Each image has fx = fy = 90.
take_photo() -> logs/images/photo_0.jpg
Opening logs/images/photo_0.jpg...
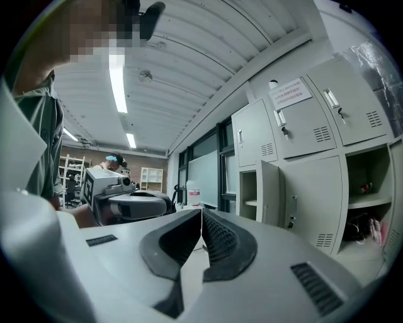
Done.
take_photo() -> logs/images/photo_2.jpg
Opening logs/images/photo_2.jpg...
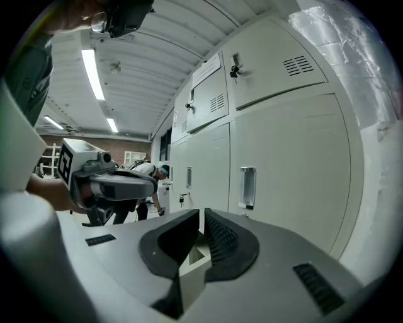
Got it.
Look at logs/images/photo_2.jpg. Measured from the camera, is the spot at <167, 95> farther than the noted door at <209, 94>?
yes

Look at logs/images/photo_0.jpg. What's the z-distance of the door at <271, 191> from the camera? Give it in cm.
Measured from the camera, the door at <271, 191> is 29.4 cm away.

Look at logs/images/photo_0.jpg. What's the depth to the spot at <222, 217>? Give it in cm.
Relative to the camera, the spot at <222, 217> sits at a depth of 8.4 cm.

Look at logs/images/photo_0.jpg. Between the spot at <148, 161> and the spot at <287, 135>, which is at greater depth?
Between the spot at <148, 161> and the spot at <287, 135>, the more distant from the lens is the spot at <148, 161>.

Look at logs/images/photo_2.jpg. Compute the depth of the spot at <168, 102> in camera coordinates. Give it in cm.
The estimated depth of the spot at <168, 102> from the camera is 216.5 cm.

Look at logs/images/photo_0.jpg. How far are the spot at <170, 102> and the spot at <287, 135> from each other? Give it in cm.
The spot at <170, 102> and the spot at <287, 135> are 206.3 cm apart.

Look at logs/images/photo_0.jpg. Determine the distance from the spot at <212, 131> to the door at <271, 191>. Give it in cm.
Taking depth into account, the spot at <212, 131> and the door at <271, 191> are 216.8 cm apart.

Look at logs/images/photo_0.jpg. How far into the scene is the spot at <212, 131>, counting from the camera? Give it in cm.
Along the camera's viewing axis, the spot at <212, 131> is 228.4 cm out.

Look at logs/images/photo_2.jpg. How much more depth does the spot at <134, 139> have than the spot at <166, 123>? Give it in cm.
The camera's distance to the spot at <134, 139> is greater than its distance to the spot at <166, 123> by 104.2 cm.

